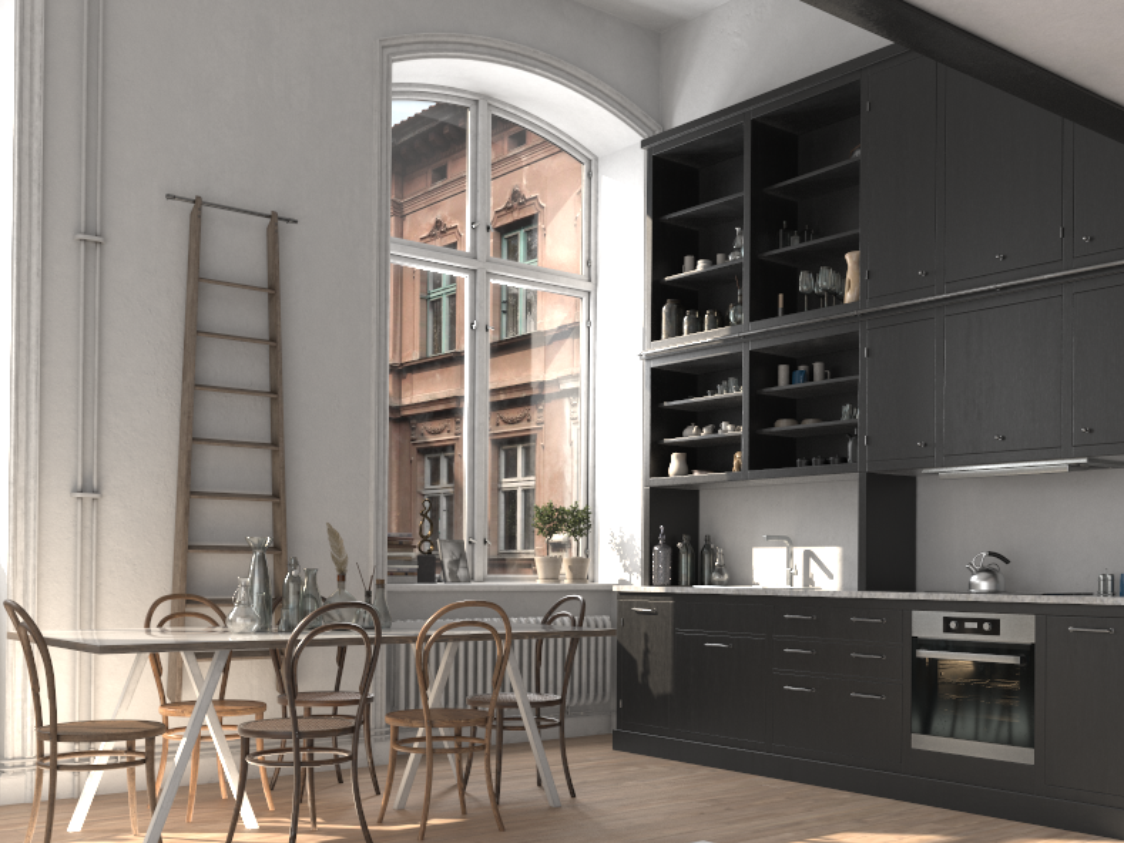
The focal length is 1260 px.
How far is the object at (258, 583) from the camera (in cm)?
521.4
